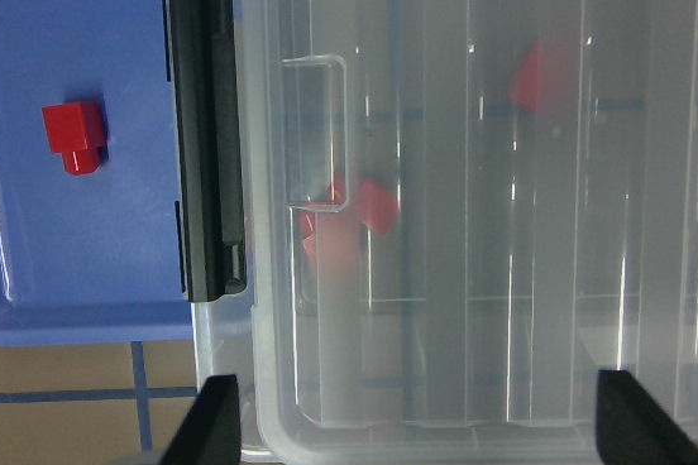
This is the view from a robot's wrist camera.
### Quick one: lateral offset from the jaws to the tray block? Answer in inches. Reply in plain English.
The lateral shift required before the jaws line up with the tray block is 9.6 in left.

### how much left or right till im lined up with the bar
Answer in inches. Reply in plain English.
Seen from the wrist camera, the bar is offset from the fingertips by 3.9 in left.

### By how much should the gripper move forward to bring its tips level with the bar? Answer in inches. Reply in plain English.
Ignoring sideways offset, the bar is ahead of the fingertips along the gripper's axis by 6.2 in.

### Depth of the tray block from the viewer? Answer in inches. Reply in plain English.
The tray block is at a depth of 18.0 in.

